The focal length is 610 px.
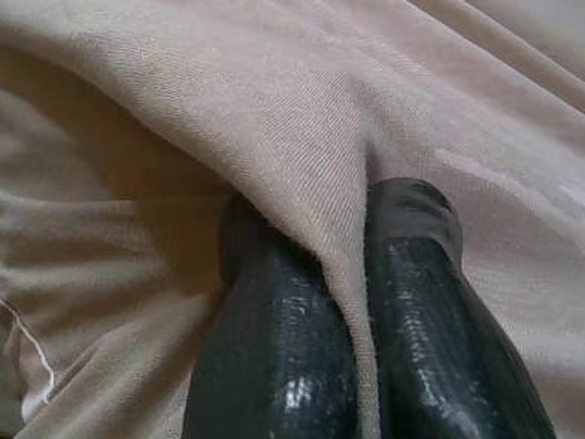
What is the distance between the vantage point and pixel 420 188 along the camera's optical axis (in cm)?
7.8

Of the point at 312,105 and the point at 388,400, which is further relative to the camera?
the point at 312,105

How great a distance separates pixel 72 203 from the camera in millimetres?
127

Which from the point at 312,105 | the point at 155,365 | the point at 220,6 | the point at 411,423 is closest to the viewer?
the point at 411,423

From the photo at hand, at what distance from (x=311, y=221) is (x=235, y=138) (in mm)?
19

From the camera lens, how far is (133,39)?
0.101 meters

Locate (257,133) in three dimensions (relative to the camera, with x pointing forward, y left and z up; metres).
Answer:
(0.079, 0.005, 0.011)

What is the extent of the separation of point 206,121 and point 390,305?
37 mm

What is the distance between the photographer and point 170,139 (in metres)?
0.090

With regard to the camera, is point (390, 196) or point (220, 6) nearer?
point (390, 196)

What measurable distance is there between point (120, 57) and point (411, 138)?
5.6cm

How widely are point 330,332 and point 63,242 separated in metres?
0.086

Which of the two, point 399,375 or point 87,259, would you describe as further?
point 87,259

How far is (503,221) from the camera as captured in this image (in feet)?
0.404

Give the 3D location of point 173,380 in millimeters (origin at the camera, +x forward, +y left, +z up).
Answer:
(109, 21, -29)

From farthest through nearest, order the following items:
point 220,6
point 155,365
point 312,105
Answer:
point 220,6
point 155,365
point 312,105

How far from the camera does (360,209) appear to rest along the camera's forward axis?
0.073 metres

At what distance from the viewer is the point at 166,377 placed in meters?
0.109

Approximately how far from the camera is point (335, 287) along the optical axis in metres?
0.065

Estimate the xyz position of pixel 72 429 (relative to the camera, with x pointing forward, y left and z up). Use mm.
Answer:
(111, 40, -38)

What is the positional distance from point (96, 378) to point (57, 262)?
0.101 feet

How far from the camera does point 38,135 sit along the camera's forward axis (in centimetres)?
13.8
